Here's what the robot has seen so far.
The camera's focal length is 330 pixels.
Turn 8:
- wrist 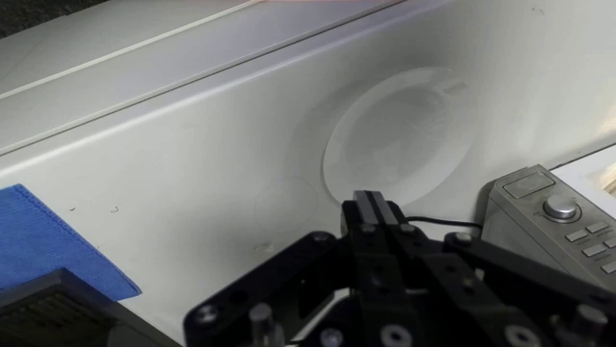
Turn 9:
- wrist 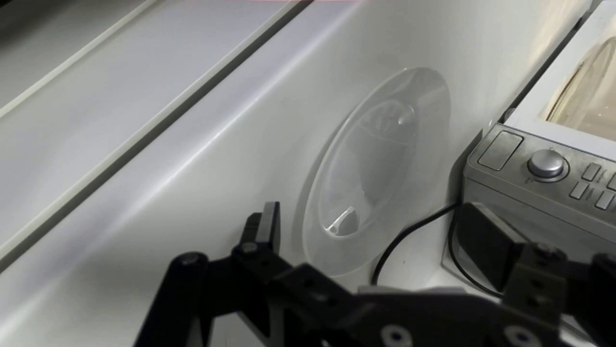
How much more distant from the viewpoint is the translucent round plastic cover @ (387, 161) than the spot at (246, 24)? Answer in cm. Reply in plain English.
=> Estimated 6 centimeters.
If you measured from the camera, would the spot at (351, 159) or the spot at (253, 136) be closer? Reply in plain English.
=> The spot at (253, 136) is closest.
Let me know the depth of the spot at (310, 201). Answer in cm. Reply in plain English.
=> Depth: 23 centimeters.
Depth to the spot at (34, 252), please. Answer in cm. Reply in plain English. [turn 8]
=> Estimated at 33 centimeters.
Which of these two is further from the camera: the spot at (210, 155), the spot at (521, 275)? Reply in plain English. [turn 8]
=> The spot at (210, 155) is more distant.
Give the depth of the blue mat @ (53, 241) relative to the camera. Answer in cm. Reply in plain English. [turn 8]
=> The depth is 33 centimeters.
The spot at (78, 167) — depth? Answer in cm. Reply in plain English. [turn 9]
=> About 19 centimeters from the camera.
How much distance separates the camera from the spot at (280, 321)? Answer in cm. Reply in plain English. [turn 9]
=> About 10 centimeters.
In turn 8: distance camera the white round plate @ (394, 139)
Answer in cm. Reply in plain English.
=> Maybe 37 centimeters.
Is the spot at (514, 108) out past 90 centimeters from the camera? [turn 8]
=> no
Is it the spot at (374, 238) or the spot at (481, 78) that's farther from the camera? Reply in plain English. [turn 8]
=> The spot at (481, 78) sits farther back.
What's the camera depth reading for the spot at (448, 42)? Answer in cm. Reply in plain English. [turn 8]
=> It's about 32 centimeters away.
